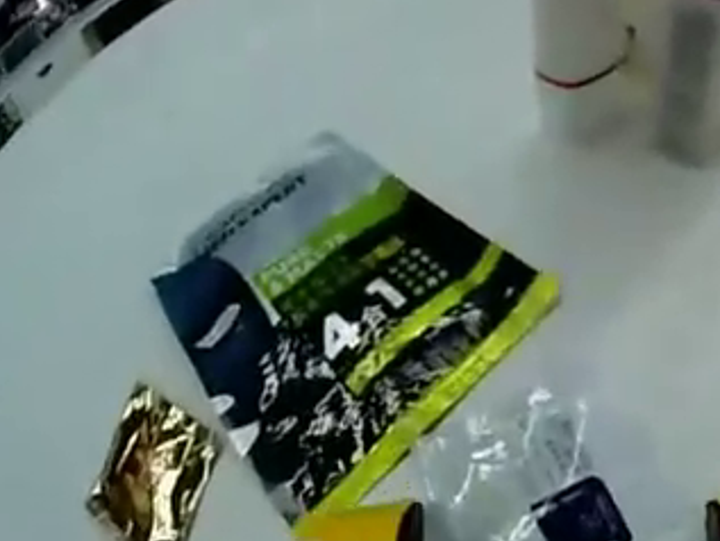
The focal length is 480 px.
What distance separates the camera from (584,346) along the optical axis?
0.134 m

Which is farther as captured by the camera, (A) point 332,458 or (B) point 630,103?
(B) point 630,103

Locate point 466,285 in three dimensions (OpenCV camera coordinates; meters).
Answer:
(0.036, 0.005, 0.161)

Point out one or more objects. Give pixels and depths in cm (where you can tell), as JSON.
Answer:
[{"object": "small gold packet", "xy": [153, 473]}, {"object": "bigger flat pouch", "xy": [346, 321], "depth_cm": 16.9}, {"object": "small clear packet", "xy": [541, 510]}, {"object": "shorter white bottle", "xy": [709, 26], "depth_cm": 11.4}]

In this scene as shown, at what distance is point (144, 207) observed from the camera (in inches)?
11.00

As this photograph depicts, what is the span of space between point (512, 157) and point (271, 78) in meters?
0.208

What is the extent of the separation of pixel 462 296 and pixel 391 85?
157 mm

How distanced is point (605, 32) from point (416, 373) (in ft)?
0.462

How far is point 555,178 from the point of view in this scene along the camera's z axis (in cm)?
18.1

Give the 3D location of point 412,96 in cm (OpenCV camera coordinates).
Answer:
(2.3, -9.4, 25.1)

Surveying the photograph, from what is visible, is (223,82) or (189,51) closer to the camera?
(223,82)

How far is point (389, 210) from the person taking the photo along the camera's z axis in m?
0.197

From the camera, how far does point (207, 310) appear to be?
19.9 cm

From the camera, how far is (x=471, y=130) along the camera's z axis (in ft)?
0.707

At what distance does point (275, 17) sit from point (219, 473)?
418 millimetres

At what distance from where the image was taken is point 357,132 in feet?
0.799

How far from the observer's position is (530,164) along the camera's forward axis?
0.190 meters

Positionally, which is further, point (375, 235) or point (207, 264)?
point (207, 264)
